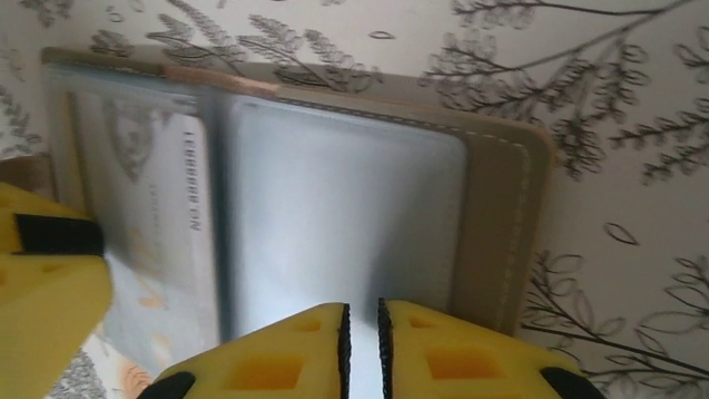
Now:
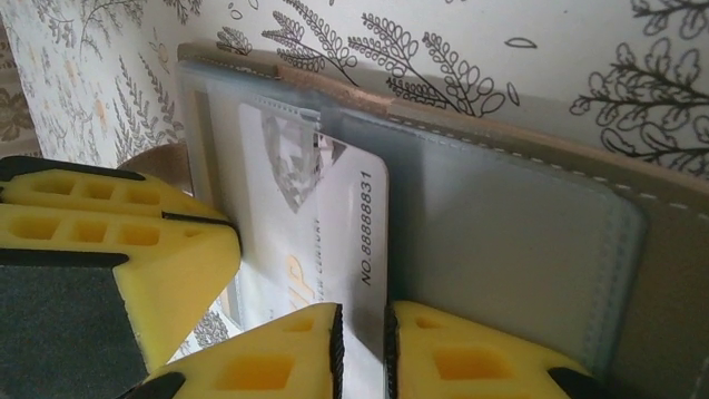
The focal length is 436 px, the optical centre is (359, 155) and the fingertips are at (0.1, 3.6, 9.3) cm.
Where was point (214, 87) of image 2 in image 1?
[92, 87]
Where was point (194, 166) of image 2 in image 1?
[61, 175]
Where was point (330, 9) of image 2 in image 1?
[219, 11]
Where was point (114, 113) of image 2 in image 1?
out of view
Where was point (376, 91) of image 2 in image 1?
[265, 80]
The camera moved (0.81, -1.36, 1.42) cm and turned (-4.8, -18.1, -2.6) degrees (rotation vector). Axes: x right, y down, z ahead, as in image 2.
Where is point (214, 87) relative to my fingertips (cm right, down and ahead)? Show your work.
Match in image 1: (92, 87)
Lens distortion: small
With the camera's turn undone = (92, 87) rotated by (4.8, 18.1, 2.6) degrees = (256, 52)
Shift in x = 256 - 214 = 42 px
Pixels from centre = 256 - 359 = -103 px
Depth = (focal length * move right - pixels from centre * move ahead) / shift = (436 * 0.81 - (-103) * 1.42) / 42 = (353.16 - (-146.26)) / 42 = 499.42 / 42 = 11.9 cm
Right of the camera = (x - centre x) * depth / focal length = (214 - 359) * 11.9 / 436 = -4.0 cm
Down from the camera = (y - centre y) * depth / focal length = (87 - 155) * 11.9 / 436 = -1.9 cm
Offset = (right, down, depth) - fingertips = (-4.0, -1.9, 11.9) - (0.1, 3.6, 9.3) = (-4.1, -5.5, 2.6) cm
If I closed now, would that point be between the fingertips? no
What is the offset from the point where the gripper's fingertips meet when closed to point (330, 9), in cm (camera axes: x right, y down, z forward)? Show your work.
Match in image 1: (219, 11)
Lens distortion: small
With the camera's turn undone = (219, 11) rotated by (4.8, 18.1, 2.6) degrees = (367, -26)
Shift in x = 367 - 330 = 37 px
Pixels from centre = 367 - 359 = 8 px
Depth = (focal length * move right - pixels from centre * move ahead) / shift = (436 * 0.81 - 8 * 1.42) / 37 = (353.16 - 11.36) / 37 = 341.8 / 37 = 9.2 cm
Right of the camera = (x - centre x) * depth / focal length = (330 - 359) * 9.2 / 436 = -0.6 cm
Down from the camera = (y - centre y) * depth / focal length = (9 - 155) * 9.2 / 436 = -3.1 cm
Offset = (right, down, depth) - fingertips = (-0.6, -3.1, 9.2) - (0.1, 3.6, 9.3) = (-0.7, -6.7, -0.1) cm
If I closed now, would that point be between the fingertips? no
